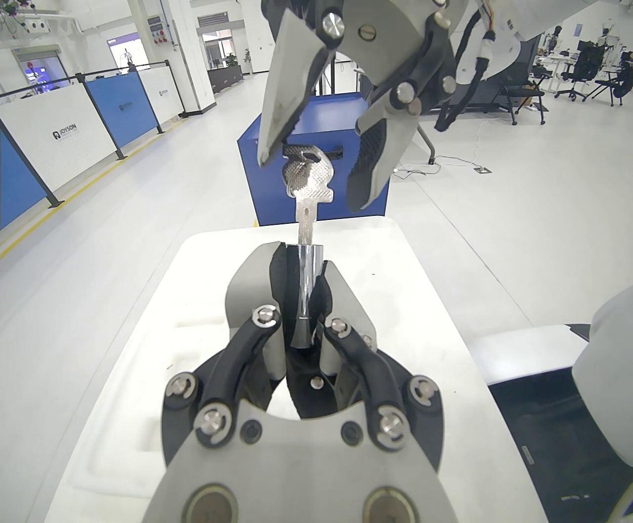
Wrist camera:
Determine whether the white foam tray at column 163, row 337 is located at a distance greater than 0.3 meters from the camera. Reply YES or NO.
YES
Depth order question: does the spot at column 474, row 217 come after the silver key at column 309, row 181 going away from the camera? Reply YES or NO.
YES
Need to know the nearer one: the spot at column 529, row 419 or the chrome lock cylinder at column 309, row 278.
chrome lock cylinder at column 309, row 278
